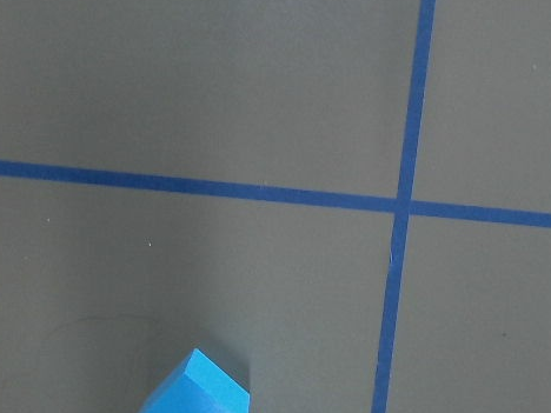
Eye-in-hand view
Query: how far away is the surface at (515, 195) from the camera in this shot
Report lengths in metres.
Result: 0.368 m.
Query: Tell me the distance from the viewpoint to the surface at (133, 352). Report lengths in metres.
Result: About 0.362 m.
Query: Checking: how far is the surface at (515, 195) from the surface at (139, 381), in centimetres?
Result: roughly 28.4 cm
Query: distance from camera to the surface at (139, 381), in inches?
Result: Roughly 14.3 in from the viewpoint.
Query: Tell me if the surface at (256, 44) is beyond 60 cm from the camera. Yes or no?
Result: No
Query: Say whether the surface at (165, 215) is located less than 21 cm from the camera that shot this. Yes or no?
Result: No
